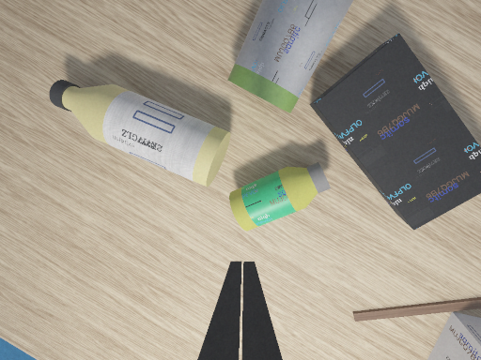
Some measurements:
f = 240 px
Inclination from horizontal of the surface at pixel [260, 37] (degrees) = 31
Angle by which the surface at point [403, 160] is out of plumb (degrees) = 90
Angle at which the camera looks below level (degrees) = 71
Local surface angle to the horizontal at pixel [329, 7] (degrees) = 37
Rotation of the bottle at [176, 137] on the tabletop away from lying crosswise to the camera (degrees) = 21
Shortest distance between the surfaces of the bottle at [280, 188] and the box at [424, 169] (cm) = 3
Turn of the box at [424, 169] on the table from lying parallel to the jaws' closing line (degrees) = 48
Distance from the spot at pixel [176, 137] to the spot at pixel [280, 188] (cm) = 11
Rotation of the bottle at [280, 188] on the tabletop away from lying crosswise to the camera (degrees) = 28
